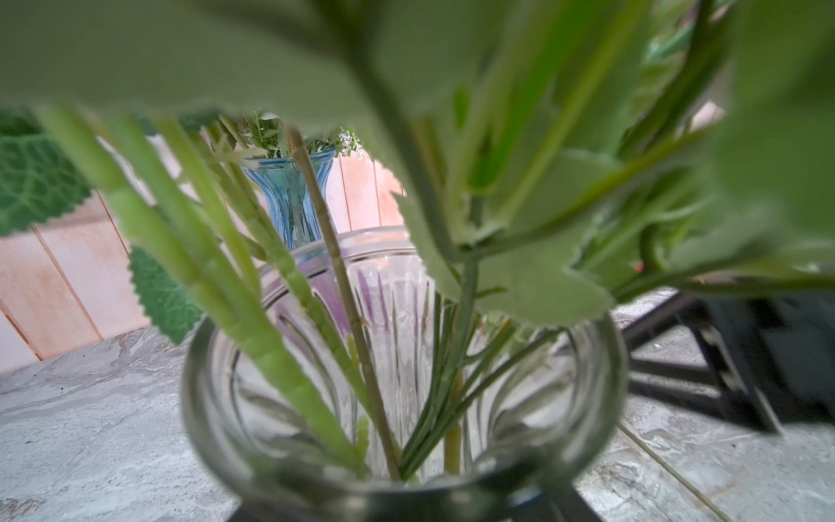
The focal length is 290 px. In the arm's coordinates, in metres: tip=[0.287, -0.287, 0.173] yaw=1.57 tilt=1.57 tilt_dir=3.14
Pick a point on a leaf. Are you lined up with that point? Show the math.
Leaf: pixel (149, 287)
Spot straight below the gripper: (410, 433)
Gap right in the image ≈ -0.050 m
Gap up in the image ≈ -0.010 m (measured in the arm's xy plane; from this camera angle, the point appears above the landing spot)
Image right, in the arm's axes = (cos(yaw), sin(yaw)) = (cos(1.57), sin(1.57)) = (0.001, 1.000)
Image up, in the arm's axes = (-sin(yaw), cos(yaw)) = (-1.000, 0.001)
Move = gap right × image right + gap up × image up = -0.050 × (0.001, 1.000) + (-0.010) × (-1.000, 0.001) = (0.010, -0.050) m
Goal = tip + move = (0.287, -0.287) + (0.010, -0.050) = (0.297, -0.337) m
Length of the move = √(0.010² + (-0.050)²) = 0.051 m
Lined up (within 0.02 m)? 0.051 ≥ 0.02, so no
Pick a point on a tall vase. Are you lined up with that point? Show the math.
Tall vase: pixel (276, 175)
Spot straight below the gripper: (410, 433)
Gap right in the image ≈ -0.124 m
Gap up in the image ≈ 0.225 m
Image right, in the arm's axes = (cos(yaw), sin(yaw)) = (cos(1.57), sin(1.57)) = (0.001, 1.000)
Image up, in the arm's axes = (-sin(yaw), cos(yaw)) = (-1.000, 0.001)
Move = gap right × image right + gap up × image up = -0.124 × (0.001, 1.000) + 0.225 × (-1.000, 0.001) = (-0.225, -0.124) m
Goal = tip + move = (0.287, -0.287) + (-0.225, -0.124) = (0.062, -0.411) m
Length of the move = √((-0.225)² + (-0.124)²) = 0.257 m
Lined up (within 0.02 m)? 0.257 ≥ 0.02, so no
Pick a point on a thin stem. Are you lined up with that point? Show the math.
Thin stem: pixel (642, 444)
Spot straight below the gripper: (410, 433)
Gap right in the image ≈ 0.191 m
Gap up in the image ≈ 0.097 m (measured in the arm's xy plane; from this camera angle, the point appears below the landing spot)
Image right, in the arm's axes = (cos(yaw), sin(yaw)) = (cos(1.57), sin(1.57)) = (0.001, 1.000)
Image up, in the arm's axes = (-sin(yaw), cos(yaw)) = (-1.000, 0.001)
Move = gap right × image right + gap up × image up = 0.191 × (0.001, 1.000) + 0.097 × (-1.000, 0.001) = (-0.097, 0.191) m
Goal = tip + move = (0.287, -0.287) + (-0.097, 0.191) = (0.190, -0.096) m
Length of the move = √((-0.097)² + 0.191²) = 0.214 m
Lined up (within 0.02 m)? 0.214 ≥ 0.02, so no
